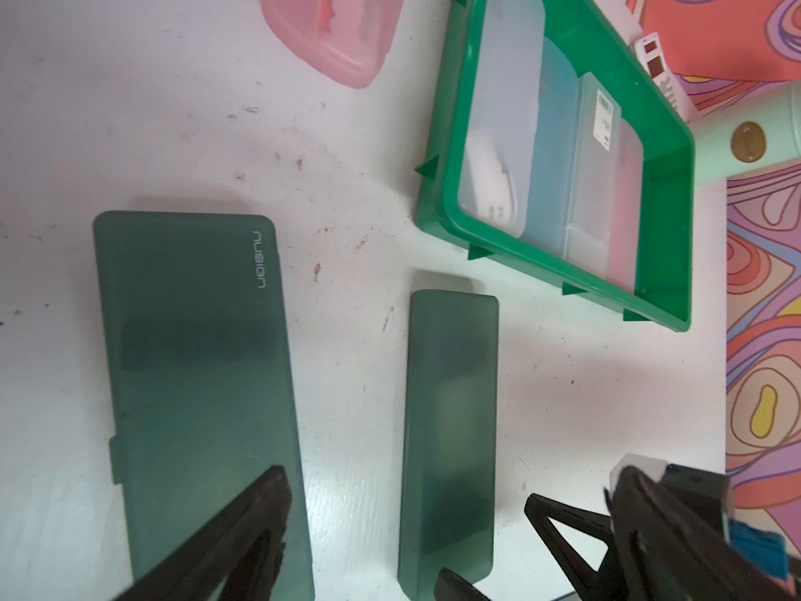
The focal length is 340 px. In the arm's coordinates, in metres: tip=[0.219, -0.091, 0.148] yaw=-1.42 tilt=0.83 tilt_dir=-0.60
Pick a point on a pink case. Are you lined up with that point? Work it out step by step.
Pink case: at (340, 34)
Going straight down, the gripper lands at: (314, 403)
Error right in the image: about 0.002 m
Error up in the image: about 0.212 m
Image right, in the arm's axes = (cos(yaw), sin(yaw)) = (cos(-1.42), sin(-1.42)) = (0.150, -0.989)
Image up, in the arm's axes = (-sin(yaw), cos(yaw)) = (0.989, 0.150)
Move = error right * image right + error up * image up = 0.002 * (0.150, -0.989) + 0.212 * (0.989, 0.150) = (0.210, 0.030) m
Target = tip + move = (0.219, -0.091) + (0.210, 0.030) = (0.429, -0.061) m
Distance to move = sqrt(0.210^2 + 0.030^2) = 0.212 m
Lined up (within 0.02 m)? 0.212 >= 0.02, so no
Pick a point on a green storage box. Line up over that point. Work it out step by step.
Green storage box: at (580, 30)
Going straight down, the gripper lands at: (314, 403)
Error right in the image: about 0.217 m
Error up in the image: about 0.307 m
Image right, in the arm's axes = (cos(yaw), sin(yaw)) = (cos(-1.42), sin(-1.42)) = (0.150, -0.989)
Image up, in the arm's axes = (-sin(yaw), cos(yaw)) = (0.989, 0.150)
Move = error right * image right + error up * image up = 0.217 * (0.150, -0.989) + 0.307 * (0.989, 0.150) = (0.336, -0.169) m
Target = tip + move = (0.219, -0.091) + (0.336, -0.169) = (0.555, -0.260) m
Distance to move = sqrt(0.336^2 + (-0.169)^2) = 0.376 m
Already lined up (within 0.02 m)? 0.376 >= 0.02, so no
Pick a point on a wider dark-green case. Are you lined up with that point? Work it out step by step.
Wider dark-green case: at (189, 274)
Going straight down, the gripper lands at: (314, 403)
Error right in the image: about -0.064 m
Error up in the image: about 0.064 m
Image right, in the arm's axes = (cos(yaw), sin(yaw)) = (cos(-1.42), sin(-1.42)) = (0.150, -0.989)
Image up, in the arm's axes = (-sin(yaw), cos(yaw)) = (0.989, 0.150)
Move = error right * image right + error up * image up = -0.064 * (0.150, -0.989) + 0.064 * (0.989, 0.150) = (0.054, 0.073) m
Target = tip + move = (0.219, -0.091) + (0.054, 0.073) = (0.273, -0.018) m
Distance to move = sqrt(0.054^2 + 0.073^2) = 0.091 m
Lined up (within 0.02 m)? 0.091 >= 0.02, so no
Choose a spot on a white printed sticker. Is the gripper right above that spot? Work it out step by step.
White printed sticker: at (604, 107)
Going straight down, the gripper lands at: (314, 403)
Error right in the image: about 0.285 m
Error up in the image: about 0.268 m
Image right, in the arm's axes = (cos(yaw), sin(yaw)) = (cos(-1.42), sin(-1.42)) = (0.150, -0.989)
Image up, in the arm's axes = (-sin(yaw), cos(yaw)) = (0.989, 0.150)
Move = error right * image right + error up * image up = 0.285 * (0.150, -0.989) + 0.268 * (0.989, 0.150) = (0.308, -0.242) m
Target = tip + move = (0.219, -0.091) + (0.308, -0.242) = (0.527, -0.333) m
Distance to move = sqrt(0.308^2 + (-0.242)^2) = 0.392 m
Lined up (within 0.02 m)? 0.392 >= 0.02, so no
